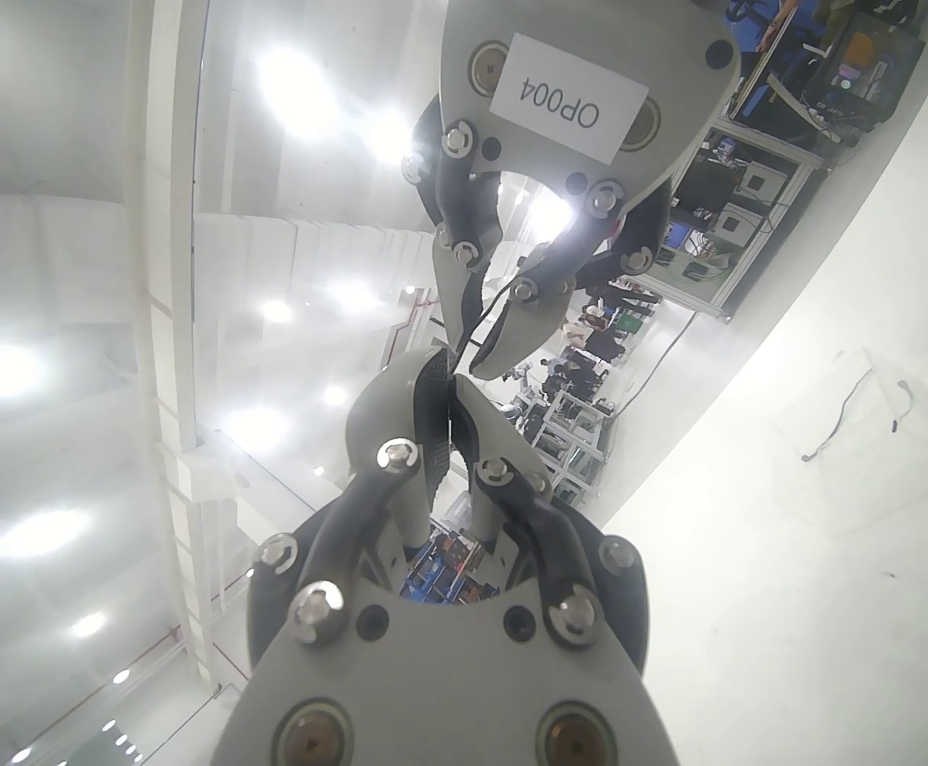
If the image were cropped to keep only x >= width / 2, would the small box @ (736,224) be cut out?
no
Is a small leftward camera yaw a good way to centre the small box @ (736,224)?
no
